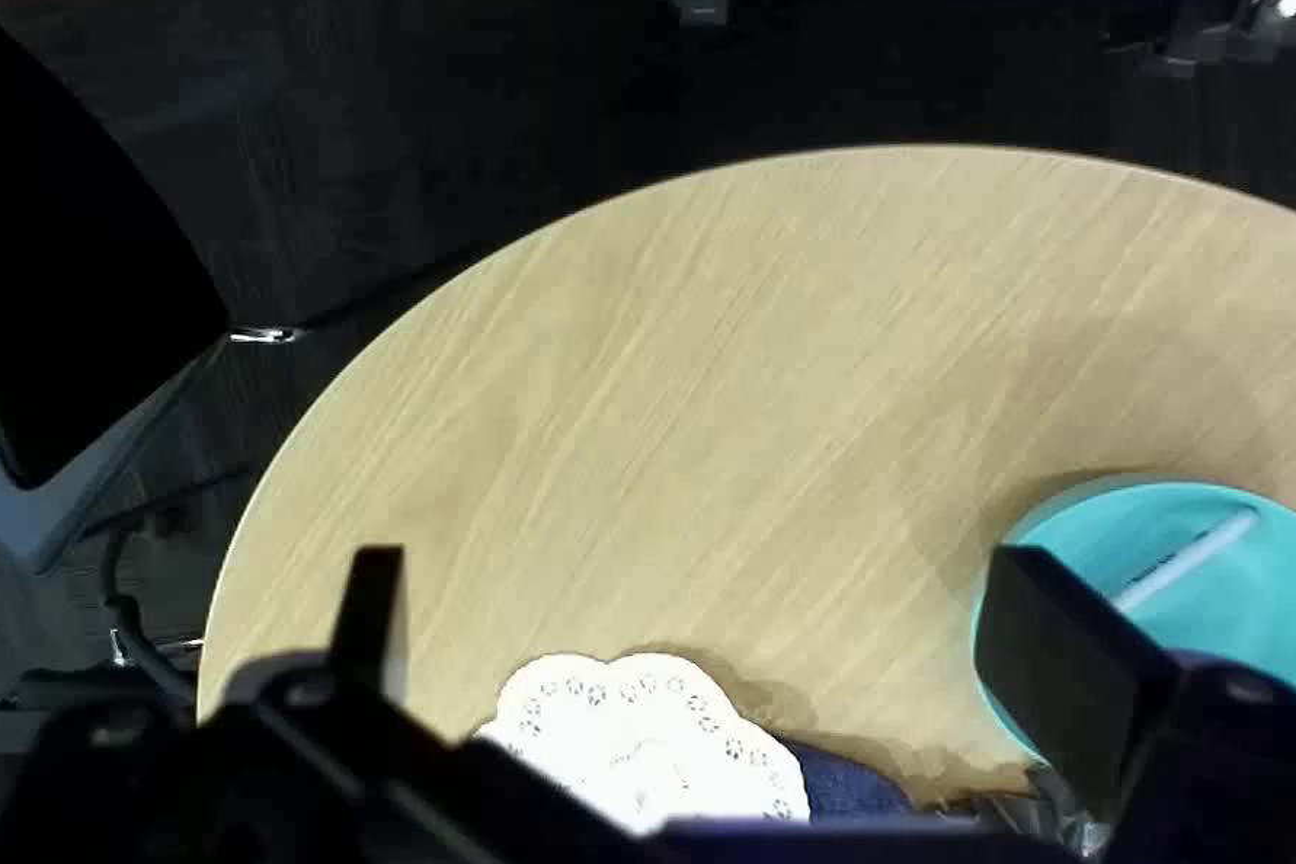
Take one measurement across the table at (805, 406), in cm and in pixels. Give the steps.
Real size ≈ 33.7 cm
Edges: (805, 154), (805, 736)
Size in the image = 736 − 154 = 582 px
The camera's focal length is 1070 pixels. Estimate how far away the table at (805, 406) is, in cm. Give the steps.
Distance = focal length × real size ÷ size in the image = 1070 × 33.7 ÷ 582 = 62.0 cm
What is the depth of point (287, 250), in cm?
142.9
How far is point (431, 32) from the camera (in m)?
1.289
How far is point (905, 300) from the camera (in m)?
0.553
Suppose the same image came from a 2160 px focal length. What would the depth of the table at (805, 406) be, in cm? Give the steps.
Distance = focal length × real size ÷ size in the image = 2160 × 33.7 ÷ 582 = 125.1 cm
